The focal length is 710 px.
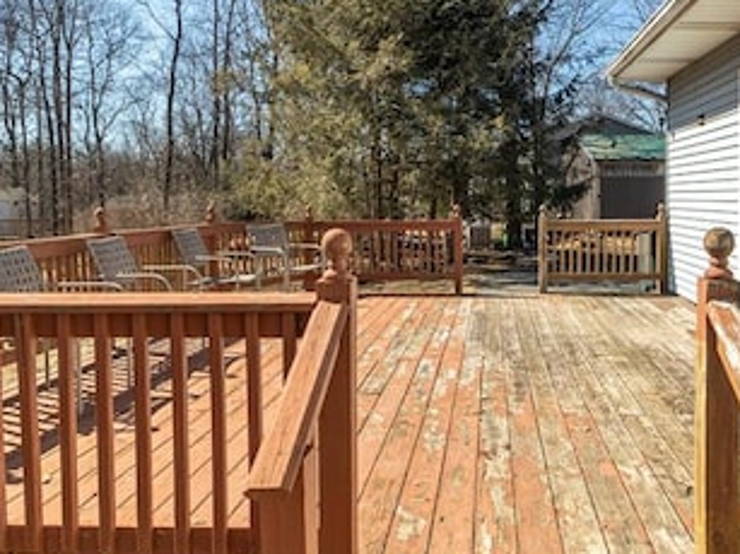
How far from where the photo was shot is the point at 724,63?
606 centimetres

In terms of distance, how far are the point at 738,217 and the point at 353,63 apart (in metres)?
7.49

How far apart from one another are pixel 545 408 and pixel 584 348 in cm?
158

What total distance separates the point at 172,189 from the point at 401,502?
18182mm

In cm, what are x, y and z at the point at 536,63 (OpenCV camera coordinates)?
(366, -469, 1481)

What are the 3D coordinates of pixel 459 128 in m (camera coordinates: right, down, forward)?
(1.54, -2.56, 11.84)

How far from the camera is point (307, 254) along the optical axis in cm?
883

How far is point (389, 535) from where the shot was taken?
253cm

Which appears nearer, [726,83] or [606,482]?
[606,482]

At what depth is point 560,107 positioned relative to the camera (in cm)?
1404

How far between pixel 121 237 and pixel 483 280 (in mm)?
6253

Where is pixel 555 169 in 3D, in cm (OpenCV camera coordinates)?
(371, -215, 1362)

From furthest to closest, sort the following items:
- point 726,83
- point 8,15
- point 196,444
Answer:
1. point 8,15
2. point 726,83
3. point 196,444

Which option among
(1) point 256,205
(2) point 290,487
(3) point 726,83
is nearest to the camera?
(2) point 290,487

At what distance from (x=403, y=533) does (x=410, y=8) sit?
33.8 ft

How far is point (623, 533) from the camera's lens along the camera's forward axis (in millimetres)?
2417

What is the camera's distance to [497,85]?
12.2m

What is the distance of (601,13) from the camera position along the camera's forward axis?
59.8 ft

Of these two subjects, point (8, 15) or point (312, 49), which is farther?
point (8, 15)

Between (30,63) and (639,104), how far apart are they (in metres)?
19.3

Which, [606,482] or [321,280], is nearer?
[321,280]

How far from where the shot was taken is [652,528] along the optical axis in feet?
7.98

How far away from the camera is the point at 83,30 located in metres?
18.7
